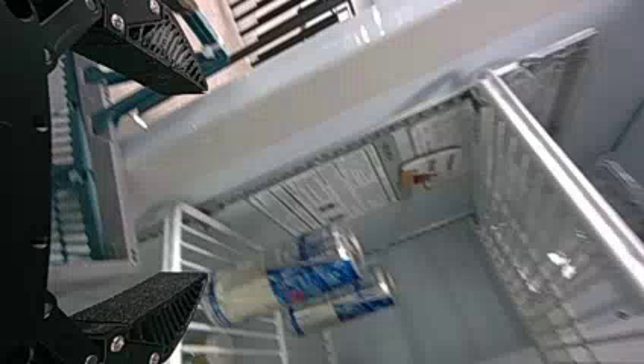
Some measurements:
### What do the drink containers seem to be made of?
They seem to be made of metal.

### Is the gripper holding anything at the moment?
No, the gripper's jaws are open and don't appear to be holding anything.

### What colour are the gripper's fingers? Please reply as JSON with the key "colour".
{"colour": "black"}

### I want to know how far the spot at pixel (135, 150) is from the cans @ (304, 288). (Unit: mm) No need to be exact. Just the number.
176

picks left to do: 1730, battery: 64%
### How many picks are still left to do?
There are 1730 picks left to do.

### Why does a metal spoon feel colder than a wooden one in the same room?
Metal conducts heat away from your hand faster than wood does, so it feels colder.

